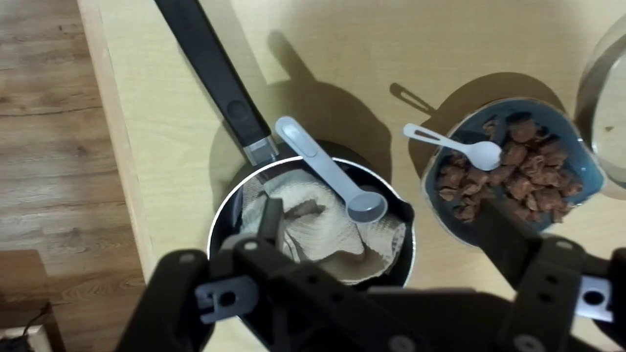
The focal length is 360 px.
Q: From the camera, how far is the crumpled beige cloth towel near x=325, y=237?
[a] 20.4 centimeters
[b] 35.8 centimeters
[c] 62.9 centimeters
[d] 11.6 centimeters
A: [b]
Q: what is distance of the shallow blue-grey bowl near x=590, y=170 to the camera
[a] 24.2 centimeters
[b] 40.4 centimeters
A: [b]
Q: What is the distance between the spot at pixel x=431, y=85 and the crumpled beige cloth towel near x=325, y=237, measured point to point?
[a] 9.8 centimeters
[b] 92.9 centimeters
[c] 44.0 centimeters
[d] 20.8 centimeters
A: [d]
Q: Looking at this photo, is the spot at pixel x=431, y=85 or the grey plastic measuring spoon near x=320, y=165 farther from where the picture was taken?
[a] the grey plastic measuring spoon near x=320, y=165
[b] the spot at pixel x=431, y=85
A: [b]
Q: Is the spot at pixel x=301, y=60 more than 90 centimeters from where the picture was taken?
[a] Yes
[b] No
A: [b]
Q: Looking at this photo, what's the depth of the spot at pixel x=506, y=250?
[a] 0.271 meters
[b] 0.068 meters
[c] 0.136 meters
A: [c]
